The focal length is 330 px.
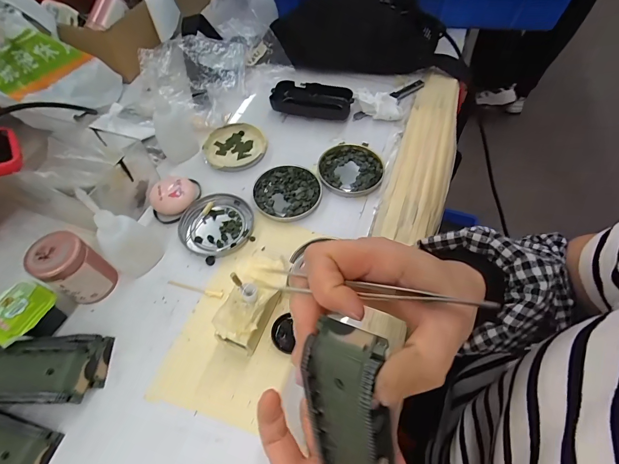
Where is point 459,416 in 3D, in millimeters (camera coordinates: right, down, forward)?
(149, 183, 325)

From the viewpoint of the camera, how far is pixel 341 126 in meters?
0.440

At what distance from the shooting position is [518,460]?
19.8 cm

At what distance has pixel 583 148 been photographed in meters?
1.548

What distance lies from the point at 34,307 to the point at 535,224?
5.851 ft

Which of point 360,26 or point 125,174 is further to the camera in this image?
point 360,26

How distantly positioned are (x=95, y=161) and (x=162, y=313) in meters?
0.204

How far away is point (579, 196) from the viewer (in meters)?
1.394

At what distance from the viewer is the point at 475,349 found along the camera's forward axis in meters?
0.224

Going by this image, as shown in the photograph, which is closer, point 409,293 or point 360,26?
point 409,293

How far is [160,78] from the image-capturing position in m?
0.508

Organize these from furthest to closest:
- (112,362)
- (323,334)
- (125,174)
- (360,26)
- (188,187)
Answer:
(360,26), (188,187), (125,174), (112,362), (323,334)

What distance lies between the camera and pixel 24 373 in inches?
10.38

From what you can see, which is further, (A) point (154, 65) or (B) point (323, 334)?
(A) point (154, 65)

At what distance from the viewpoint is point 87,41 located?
0.458m

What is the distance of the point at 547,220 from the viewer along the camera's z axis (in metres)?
1.493

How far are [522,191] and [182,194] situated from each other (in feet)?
5.059

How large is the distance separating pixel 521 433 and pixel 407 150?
1.020 ft

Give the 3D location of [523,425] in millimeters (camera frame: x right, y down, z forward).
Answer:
(135, 122, 206)

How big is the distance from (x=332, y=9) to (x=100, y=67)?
0.339 m

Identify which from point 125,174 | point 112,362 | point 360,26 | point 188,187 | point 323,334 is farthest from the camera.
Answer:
point 360,26

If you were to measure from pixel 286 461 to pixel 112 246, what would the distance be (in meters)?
0.227

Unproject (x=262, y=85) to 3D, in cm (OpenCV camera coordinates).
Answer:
(-7.1, -22.1, 49.5)
